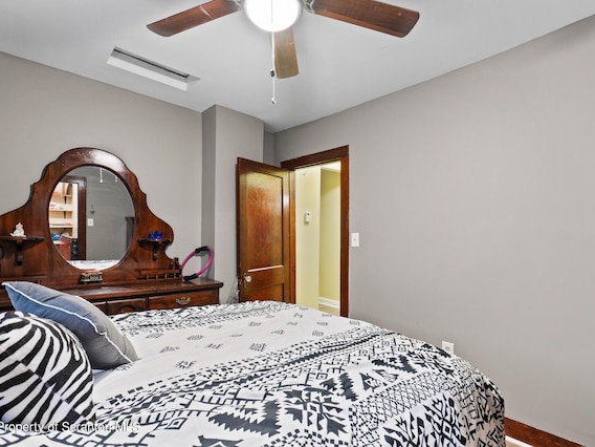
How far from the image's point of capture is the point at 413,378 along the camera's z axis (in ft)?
3.71

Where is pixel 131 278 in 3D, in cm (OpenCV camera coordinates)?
(-143, 47, 285)

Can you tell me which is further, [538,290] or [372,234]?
[372,234]

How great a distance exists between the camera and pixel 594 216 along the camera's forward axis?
6.39ft

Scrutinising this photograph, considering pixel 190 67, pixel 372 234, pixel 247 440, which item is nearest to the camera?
pixel 247 440

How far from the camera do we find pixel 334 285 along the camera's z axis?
18.2 ft

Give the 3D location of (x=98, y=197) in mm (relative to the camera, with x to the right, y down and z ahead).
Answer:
(-1651, -213, 2749)

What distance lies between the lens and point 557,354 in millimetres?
2059

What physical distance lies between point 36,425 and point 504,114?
2.78 metres

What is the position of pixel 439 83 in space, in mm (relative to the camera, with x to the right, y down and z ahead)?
(1100, -1087, 2643)

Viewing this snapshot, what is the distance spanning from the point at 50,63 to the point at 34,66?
0.37 ft

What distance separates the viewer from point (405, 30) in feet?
5.52

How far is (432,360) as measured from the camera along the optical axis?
50.8 inches

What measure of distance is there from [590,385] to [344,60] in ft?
8.19

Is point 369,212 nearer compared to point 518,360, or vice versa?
point 518,360

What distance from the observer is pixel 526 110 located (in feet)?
7.28

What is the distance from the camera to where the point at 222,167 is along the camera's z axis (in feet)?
10.7

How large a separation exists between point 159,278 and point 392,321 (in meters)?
2.08

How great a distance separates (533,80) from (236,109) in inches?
95.5

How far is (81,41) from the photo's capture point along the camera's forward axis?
85.2 inches

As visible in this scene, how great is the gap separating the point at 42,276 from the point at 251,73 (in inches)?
85.3

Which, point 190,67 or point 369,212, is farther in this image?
point 369,212

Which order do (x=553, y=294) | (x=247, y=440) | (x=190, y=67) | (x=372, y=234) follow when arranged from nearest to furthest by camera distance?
(x=247, y=440) < (x=553, y=294) < (x=190, y=67) < (x=372, y=234)
